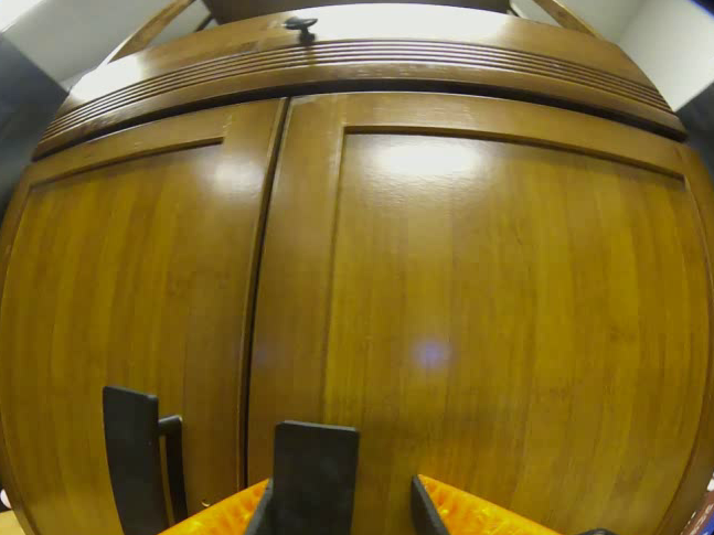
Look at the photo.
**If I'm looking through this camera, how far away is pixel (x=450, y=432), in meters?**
0.132 meters

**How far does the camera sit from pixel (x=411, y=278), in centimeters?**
15.3 centimeters

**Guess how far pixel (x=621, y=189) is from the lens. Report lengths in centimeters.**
15.2 centimeters

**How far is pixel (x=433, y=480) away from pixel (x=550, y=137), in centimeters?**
20.6 centimeters

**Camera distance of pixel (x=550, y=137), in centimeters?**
16.5 centimeters

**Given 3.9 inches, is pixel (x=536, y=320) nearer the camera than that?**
No

